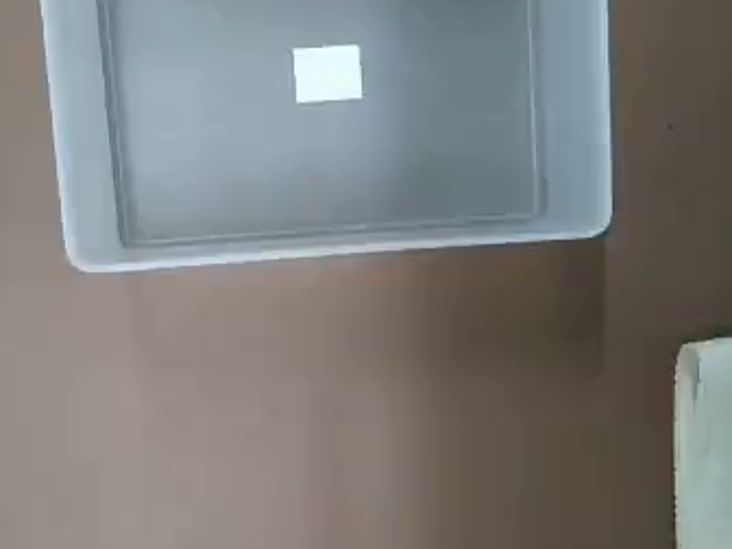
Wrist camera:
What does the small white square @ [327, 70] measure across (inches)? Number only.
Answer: 1.8
